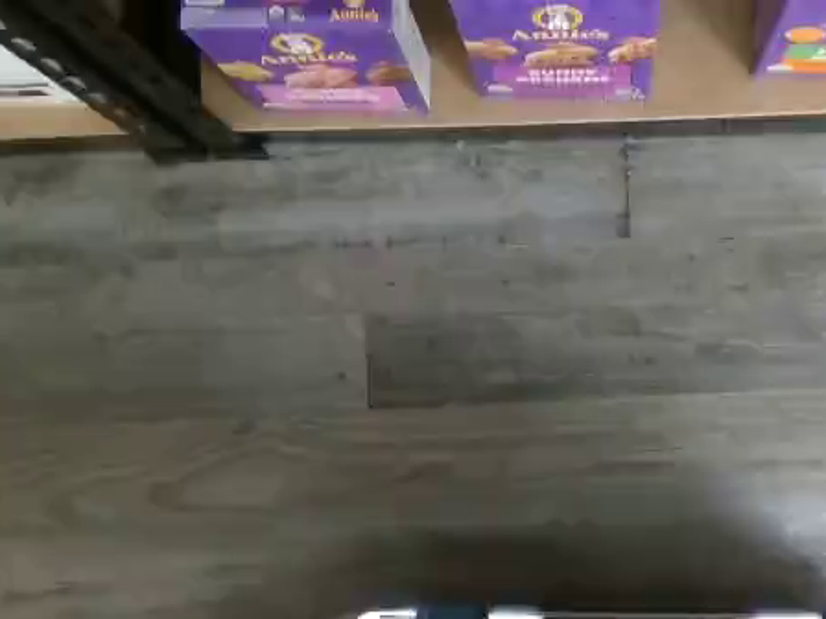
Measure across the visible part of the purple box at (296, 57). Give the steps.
Real size ≈ 14.1 cm
Edge pixels: (203, 57), (408, 57)
Size in the image = 408 − 203 = 205 px
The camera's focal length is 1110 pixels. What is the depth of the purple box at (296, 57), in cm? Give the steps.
Distance from the camera = focal length × real size ÷ size in the image = 1110 × 14.1 ÷ 205 = 76.3 cm
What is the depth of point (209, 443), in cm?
99.7
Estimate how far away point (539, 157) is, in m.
0.99
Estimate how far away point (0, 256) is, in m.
1.00
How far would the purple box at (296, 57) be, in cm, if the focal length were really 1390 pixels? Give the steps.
Distance from the camera = focal length × real size ÷ size in the image = 1390 × 14.1 ÷ 205 = 95.6 cm
